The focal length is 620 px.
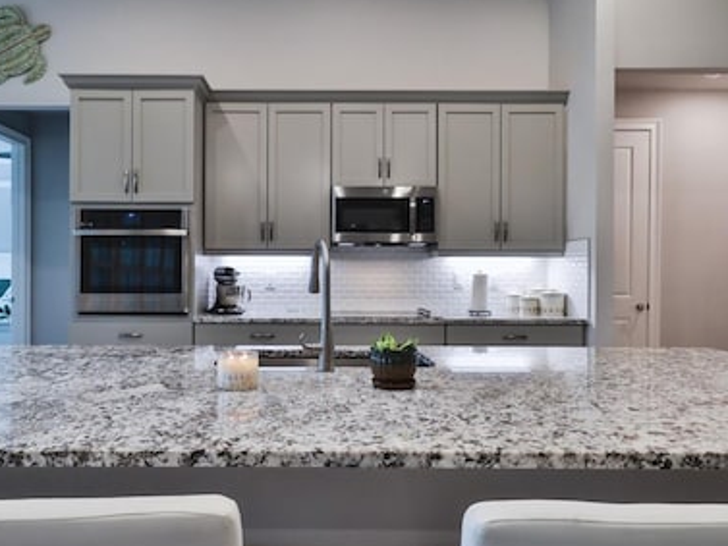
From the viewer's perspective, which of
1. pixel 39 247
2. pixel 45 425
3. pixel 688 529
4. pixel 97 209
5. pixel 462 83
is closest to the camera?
pixel 688 529

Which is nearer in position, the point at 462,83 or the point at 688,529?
the point at 688,529

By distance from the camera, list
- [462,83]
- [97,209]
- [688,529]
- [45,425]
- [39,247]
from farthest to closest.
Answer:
[39,247], [462,83], [97,209], [45,425], [688,529]

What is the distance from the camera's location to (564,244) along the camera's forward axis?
415cm

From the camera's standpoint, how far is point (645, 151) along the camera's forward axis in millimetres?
5109

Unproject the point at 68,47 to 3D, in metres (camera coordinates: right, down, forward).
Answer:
(-2.01, -1.54, 4.09)

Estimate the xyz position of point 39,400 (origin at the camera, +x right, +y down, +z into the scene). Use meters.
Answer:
(-0.70, 0.28, 1.30)

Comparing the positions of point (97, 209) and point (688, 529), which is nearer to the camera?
point (688, 529)

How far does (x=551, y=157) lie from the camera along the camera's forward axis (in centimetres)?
414

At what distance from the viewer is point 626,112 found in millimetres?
5147

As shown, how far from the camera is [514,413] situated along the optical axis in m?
1.25

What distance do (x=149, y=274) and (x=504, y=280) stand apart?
2.39 metres

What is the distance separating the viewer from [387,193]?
13.2ft

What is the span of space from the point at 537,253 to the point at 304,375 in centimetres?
289

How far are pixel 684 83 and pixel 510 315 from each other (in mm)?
2412

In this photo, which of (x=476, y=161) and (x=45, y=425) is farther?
(x=476, y=161)

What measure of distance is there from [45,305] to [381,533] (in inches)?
191

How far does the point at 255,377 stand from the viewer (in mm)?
1475

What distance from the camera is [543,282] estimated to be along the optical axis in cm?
443

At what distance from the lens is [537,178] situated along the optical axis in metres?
4.15

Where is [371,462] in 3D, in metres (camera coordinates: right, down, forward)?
(0.01, 0.29, 0.97)

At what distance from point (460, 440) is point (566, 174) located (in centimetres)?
342

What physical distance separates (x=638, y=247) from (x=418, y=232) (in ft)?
6.79
